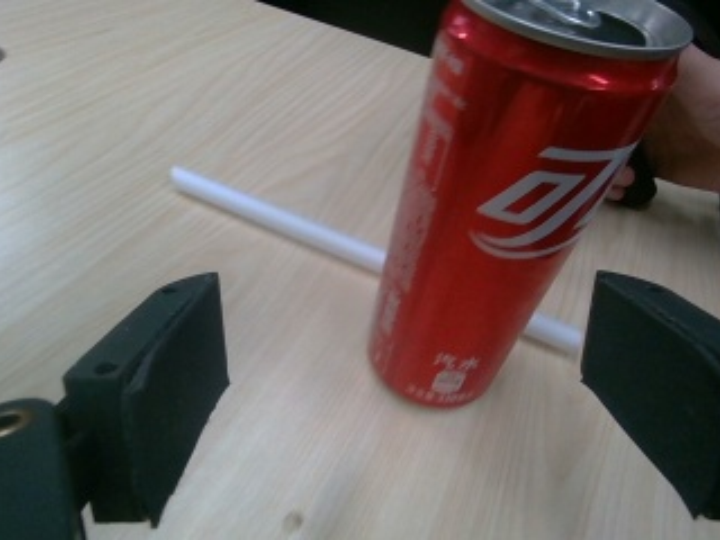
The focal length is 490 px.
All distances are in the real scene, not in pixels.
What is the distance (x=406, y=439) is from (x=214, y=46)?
0.36 metres

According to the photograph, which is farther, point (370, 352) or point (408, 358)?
point (370, 352)

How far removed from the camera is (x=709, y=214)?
12.99 inches

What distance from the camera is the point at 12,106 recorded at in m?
0.31

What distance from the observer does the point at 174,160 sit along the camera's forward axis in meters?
0.29

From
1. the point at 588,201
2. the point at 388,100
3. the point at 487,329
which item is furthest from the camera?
the point at 388,100

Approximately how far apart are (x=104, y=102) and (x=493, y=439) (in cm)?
31.4

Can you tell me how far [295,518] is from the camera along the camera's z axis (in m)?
0.17

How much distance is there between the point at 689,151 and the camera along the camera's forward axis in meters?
0.28

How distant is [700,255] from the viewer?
0.30 metres

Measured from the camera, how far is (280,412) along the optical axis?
0.624ft

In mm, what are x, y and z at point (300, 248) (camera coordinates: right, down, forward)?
(-31, -11, 256)

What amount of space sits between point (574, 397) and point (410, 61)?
0.34 m

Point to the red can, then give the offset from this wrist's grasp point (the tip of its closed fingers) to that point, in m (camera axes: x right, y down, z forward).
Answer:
(509,212), offset (0.030, -0.023, 0.015)

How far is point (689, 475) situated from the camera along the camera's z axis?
72mm

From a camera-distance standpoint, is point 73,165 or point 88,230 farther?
point 73,165

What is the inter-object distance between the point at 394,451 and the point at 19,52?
387mm

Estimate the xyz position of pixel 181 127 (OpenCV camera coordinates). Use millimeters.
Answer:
(-117, -93, 317)

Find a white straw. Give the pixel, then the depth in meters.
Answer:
(264, 212), 0.259 meters

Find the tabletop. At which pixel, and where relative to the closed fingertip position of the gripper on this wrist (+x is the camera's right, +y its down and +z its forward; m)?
[50,178], offset (-0.178, -0.057, 0.151)
